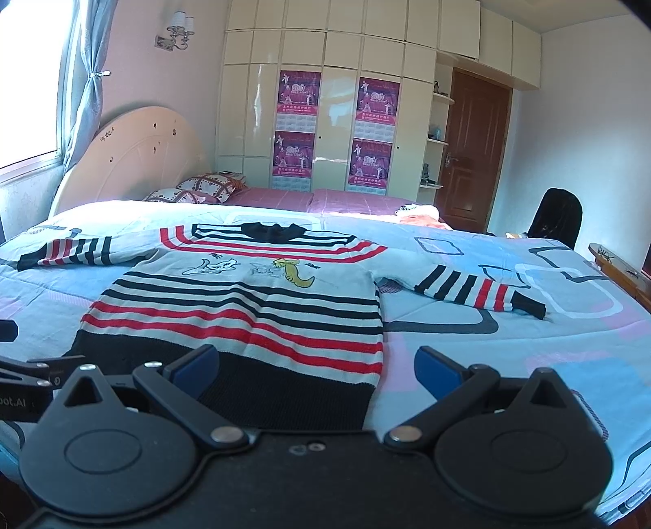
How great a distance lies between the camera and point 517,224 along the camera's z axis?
9.962 ft

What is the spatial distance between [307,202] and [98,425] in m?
2.234

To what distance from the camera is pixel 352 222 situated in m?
0.854

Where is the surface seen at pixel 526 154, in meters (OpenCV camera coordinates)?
(2.489, -1.477, 2.772)

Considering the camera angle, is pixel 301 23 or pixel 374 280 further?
pixel 301 23

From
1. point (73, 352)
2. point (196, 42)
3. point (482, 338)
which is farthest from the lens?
point (196, 42)

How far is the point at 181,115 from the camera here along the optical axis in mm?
1893

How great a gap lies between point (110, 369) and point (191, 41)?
2.595m

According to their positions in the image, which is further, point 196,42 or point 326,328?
point 196,42

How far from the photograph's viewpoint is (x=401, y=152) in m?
2.807

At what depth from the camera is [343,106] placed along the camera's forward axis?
8.562ft

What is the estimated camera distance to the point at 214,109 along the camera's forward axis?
2523 millimetres

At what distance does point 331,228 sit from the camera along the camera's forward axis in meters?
0.786

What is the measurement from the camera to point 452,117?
9.802 feet

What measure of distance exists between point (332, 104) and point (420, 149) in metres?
0.995

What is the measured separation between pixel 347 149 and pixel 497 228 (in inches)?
89.27

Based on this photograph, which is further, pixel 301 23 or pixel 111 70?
pixel 301 23

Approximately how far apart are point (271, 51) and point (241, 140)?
980 mm

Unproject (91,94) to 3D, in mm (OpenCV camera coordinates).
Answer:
(-1047, -848, 906)

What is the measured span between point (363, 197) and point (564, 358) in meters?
2.148

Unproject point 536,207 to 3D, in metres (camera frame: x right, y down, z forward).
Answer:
(2.431, -0.785, 2.660)

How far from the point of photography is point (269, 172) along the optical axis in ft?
9.635

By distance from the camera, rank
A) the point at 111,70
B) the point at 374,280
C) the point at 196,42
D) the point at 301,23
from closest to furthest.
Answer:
the point at 374,280 → the point at 111,70 → the point at 196,42 → the point at 301,23
